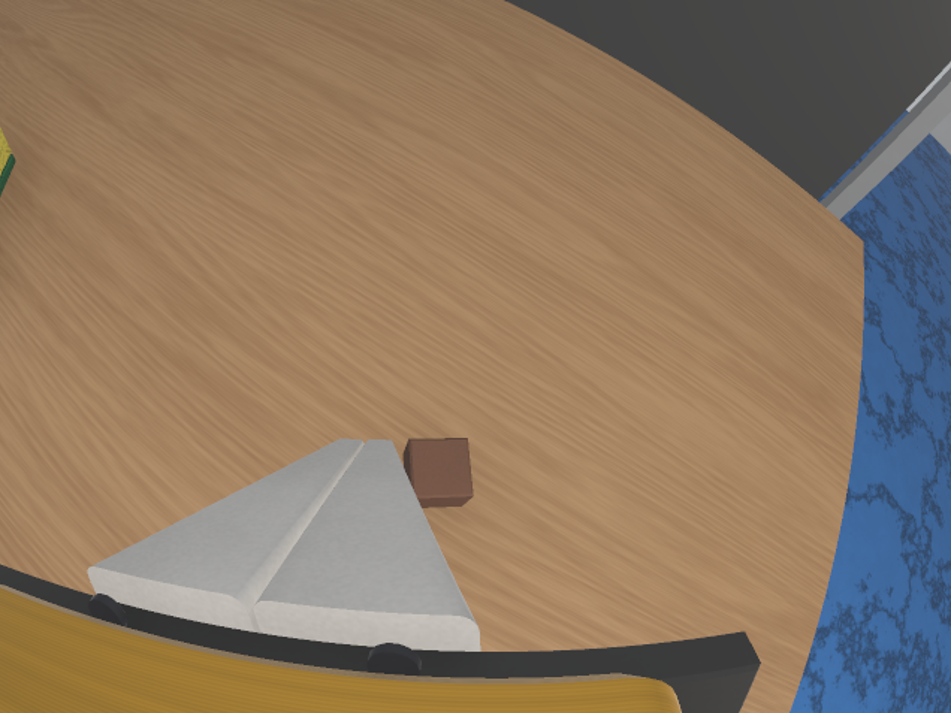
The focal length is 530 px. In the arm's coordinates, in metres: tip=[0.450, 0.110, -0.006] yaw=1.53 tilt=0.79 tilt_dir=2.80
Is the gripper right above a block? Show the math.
Block: at (438, 471)
Where the gripper would land, going straight down: (360, 516)
Error right in the picture ≈ 0.022 m
Error up in the picture ≈ 0.013 m
Picture right, in the arm's axes = (cos(yaw), sin(yaw)) = (cos(1.53), sin(1.53)) = (0.041, 0.999)
Picture up, in the arm's axes = (-sin(yaw), cos(yaw)) = (-0.999, 0.041)
Move = error right * picture right + error up * picture up = 0.022 * (0.041, 0.999) + 0.013 * (-0.999, 0.041) = (-0.012, 0.023) m
Target = tip + move = (0.450, 0.110) + (-0.012, 0.023) = (0.438, 0.133) m
Length of the move = sqrt((-0.012)^2 + 0.023^2) = 0.026 m
Lined up (within 0.02 m)? 0.026 >= 0.02, so no
